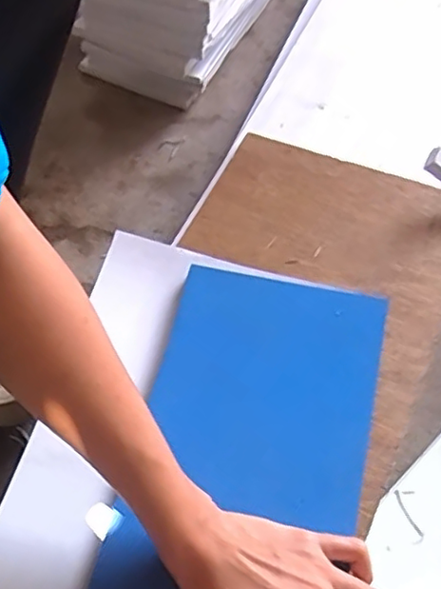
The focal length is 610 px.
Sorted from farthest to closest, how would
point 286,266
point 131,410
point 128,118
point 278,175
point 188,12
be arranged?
1. point 128,118
2. point 188,12
3. point 278,175
4. point 286,266
5. point 131,410

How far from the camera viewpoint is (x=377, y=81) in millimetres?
670

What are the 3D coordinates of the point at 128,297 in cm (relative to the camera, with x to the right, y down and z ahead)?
(-7.3, 0.3, 47.6)

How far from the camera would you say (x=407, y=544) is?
0.47 m

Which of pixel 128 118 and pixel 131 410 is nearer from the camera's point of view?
pixel 131 410

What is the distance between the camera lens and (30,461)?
408mm

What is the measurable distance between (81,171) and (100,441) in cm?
45.6

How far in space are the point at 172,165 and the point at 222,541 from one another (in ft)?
1.47

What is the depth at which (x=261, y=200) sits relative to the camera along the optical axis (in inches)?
21.98

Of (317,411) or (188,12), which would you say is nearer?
(317,411)

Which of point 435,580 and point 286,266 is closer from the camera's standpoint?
point 435,580

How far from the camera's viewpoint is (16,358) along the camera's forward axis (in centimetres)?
30.7

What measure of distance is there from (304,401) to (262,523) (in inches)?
3.62

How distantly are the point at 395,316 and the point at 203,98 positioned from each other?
38.8 centimetres

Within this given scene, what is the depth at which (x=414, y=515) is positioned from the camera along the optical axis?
1.583 feet

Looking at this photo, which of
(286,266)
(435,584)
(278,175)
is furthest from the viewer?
(278,175)

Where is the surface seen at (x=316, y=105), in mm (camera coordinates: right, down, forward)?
(98, -196, 656)

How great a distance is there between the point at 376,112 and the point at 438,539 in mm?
405

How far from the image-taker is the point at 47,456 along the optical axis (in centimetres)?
41.1

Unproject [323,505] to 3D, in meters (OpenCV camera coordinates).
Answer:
(0.064, 0.133, 0.383)

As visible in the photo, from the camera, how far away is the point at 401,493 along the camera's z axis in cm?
49.2

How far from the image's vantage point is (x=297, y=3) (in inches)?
33.19

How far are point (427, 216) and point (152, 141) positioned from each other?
0.32m
